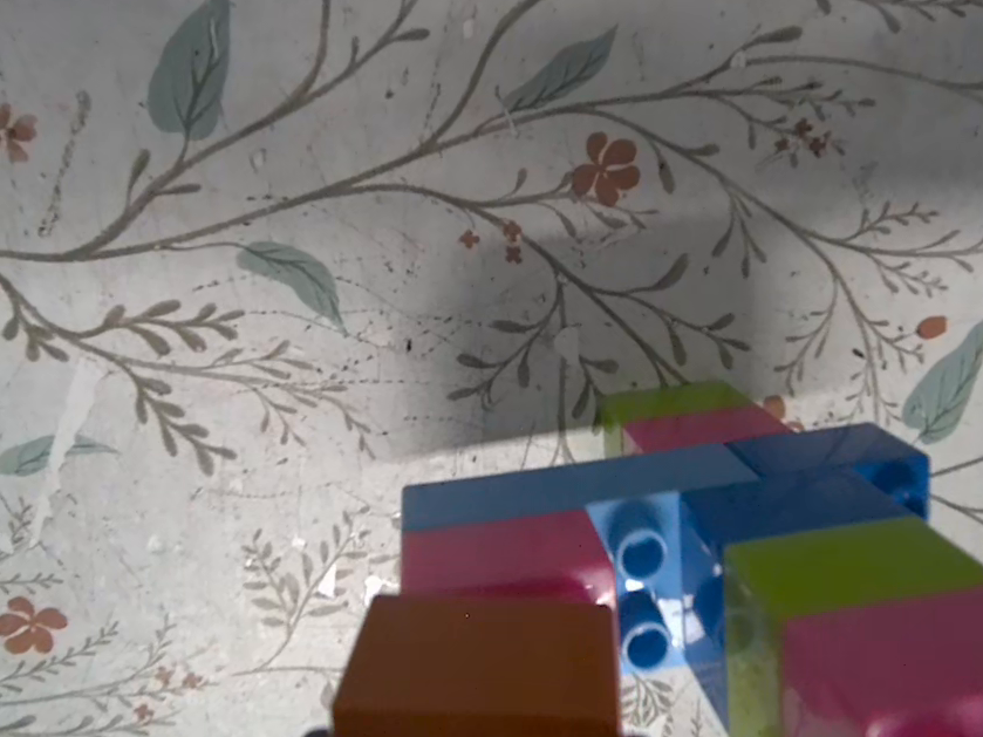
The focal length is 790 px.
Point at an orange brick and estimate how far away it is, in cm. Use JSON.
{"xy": [479, 686], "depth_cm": 8.8}
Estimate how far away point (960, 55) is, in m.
0.19
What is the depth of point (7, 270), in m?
0.17
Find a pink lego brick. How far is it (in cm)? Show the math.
Pixel: (714, 427)
Edges: (627, 438), (777, 419)
Size in the image = sqrt((777 - 627)^2 + (438 - 419)^2) = 151 px
Real size: about 3.1 cm
Distance = focal length * real size / size in the image = 790 * 3.1 / 151 = 16.2 cm
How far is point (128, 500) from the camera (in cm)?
17.8
